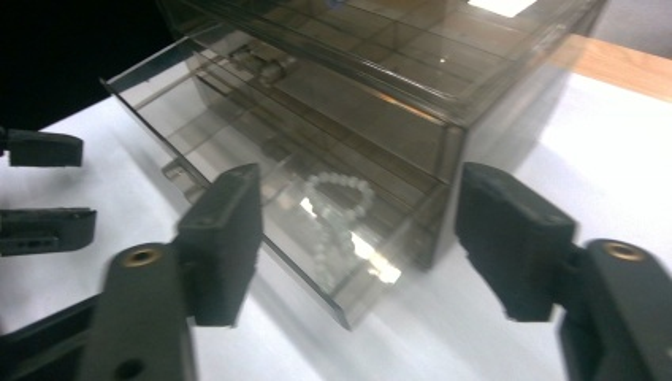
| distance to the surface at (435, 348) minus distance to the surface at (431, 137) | 0.042 m |
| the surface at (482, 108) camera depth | 0.118 m |
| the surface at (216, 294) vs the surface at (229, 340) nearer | the surface at (216, 294) |
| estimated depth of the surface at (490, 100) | 0.120 m |
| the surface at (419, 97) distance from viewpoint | 0.122 m |
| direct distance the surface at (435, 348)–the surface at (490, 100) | 0.120 m |
